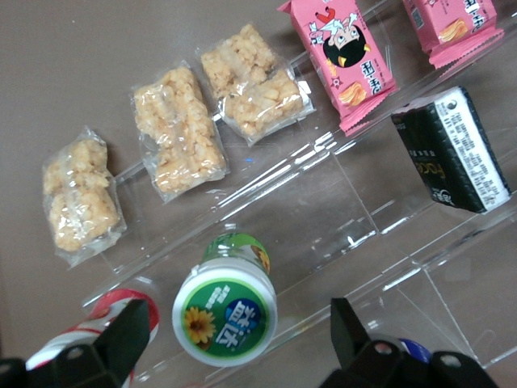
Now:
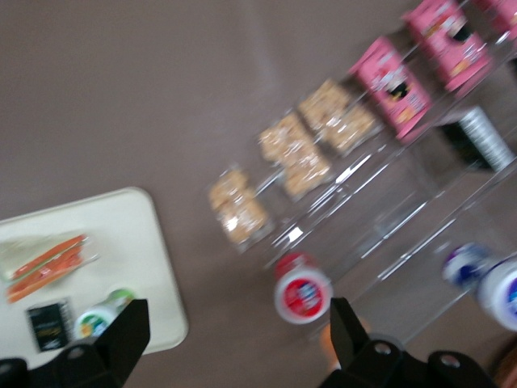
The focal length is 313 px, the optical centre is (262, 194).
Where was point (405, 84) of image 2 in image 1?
[361, 41]
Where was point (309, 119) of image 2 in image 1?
[210, 78]
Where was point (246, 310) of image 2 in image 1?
hidden
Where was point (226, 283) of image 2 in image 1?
[67, 303]
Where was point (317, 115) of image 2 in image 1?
[221, 73]
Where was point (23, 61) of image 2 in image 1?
out of view
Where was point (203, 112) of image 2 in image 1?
[60, 44]
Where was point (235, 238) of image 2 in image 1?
[62, 243]
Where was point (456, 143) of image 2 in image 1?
[421, 150]
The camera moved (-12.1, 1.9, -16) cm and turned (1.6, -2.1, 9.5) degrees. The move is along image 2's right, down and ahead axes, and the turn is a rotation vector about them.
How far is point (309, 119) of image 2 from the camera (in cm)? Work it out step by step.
Match in image 1: (210, 78)
Lens distortion: small
Without the rotation = (210, 78) rotated by (-1.6, 2.1, -9.5) degrees = (205, 98)
Disparity in x = 205 - 309 = -104 px
Pixels from centre = 205 - 262 = -57 px
Depth = (focal length * move right - pixels from centre * move ahead) / disparity = (313 * (-12.1) - (-57) * (-16)) / (-104) = (-3787.3 - 912) / (-104) = -4699.3 / (-104) = 45.2 cm
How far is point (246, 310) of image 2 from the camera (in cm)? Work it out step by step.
Match in image 1: hidden, so can't triangulate
Depth ≈ 50.4 cm
